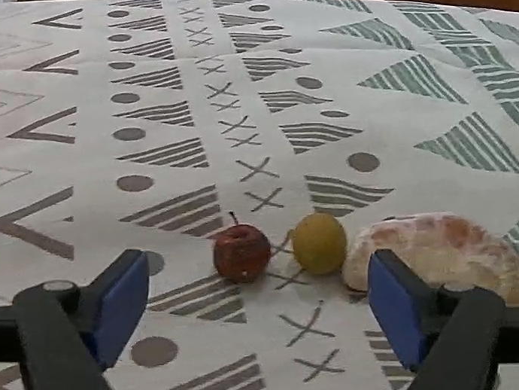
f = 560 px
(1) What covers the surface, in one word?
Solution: Tablecloth
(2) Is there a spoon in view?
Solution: No, there is no spoon in view.
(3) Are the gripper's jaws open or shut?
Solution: They are open.
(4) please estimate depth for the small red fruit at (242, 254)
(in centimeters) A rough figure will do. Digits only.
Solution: 24
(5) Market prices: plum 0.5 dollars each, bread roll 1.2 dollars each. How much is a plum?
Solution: A plum costs 0.5 dollars.
